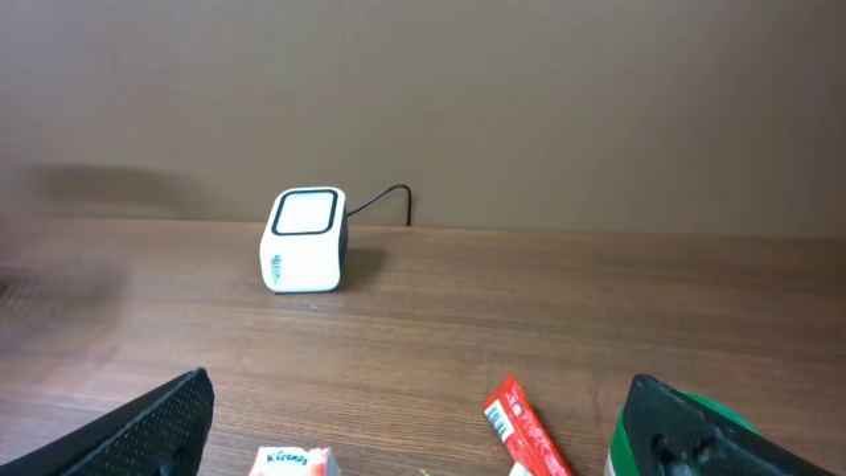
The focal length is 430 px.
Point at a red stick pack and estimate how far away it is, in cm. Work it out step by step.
Pixel: (528, 426)
Opposite edges: (506, 446), (541, 425)
Size in pixels = √((541 - 506)² + (446 - 425)²) = 41 px
Physical size ≈ 2.8 cm
Distance from the camera = focal length · physical size / size in pixels = 430 · 2.8 / 41 = 29.4 cm
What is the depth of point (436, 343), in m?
0.402
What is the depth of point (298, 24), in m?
0.552
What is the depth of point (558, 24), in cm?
50.3
